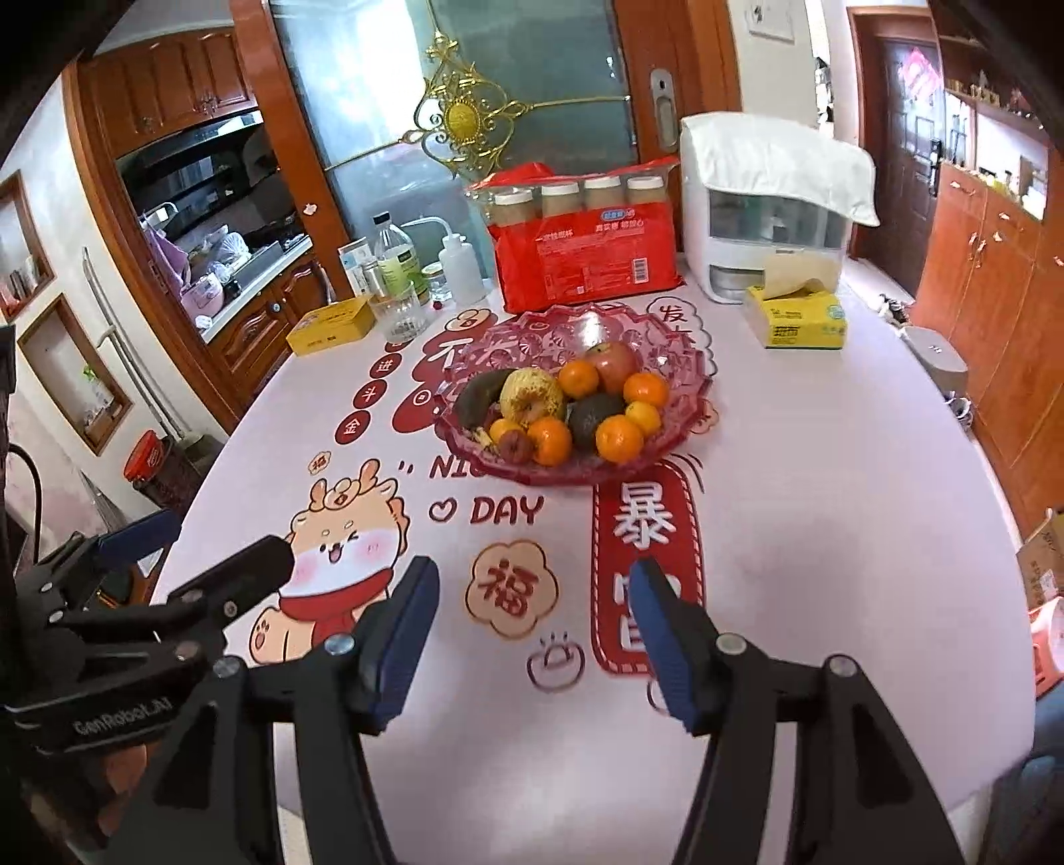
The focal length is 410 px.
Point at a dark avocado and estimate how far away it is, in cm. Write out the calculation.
Position in the image: (592, 410)
Opposite edges: (573, 439), (609, 394)
Size in pixels = sqrt((609 - 573)**2 + (439 - 394)**2) = 58 px
True size ~ 5.6 cm
Depth = focal length * true size / size in pixels = 410 * 5.6 / 58 = 39.6 cm
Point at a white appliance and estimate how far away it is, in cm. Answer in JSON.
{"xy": [766, 184], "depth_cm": 36.9}
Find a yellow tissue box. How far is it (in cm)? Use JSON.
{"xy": [341, 323], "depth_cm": 66.5}
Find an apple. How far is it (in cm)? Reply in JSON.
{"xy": [615, 361], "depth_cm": 40.6}
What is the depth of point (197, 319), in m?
1.004
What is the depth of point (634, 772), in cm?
21.8
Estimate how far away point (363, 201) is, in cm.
65.9
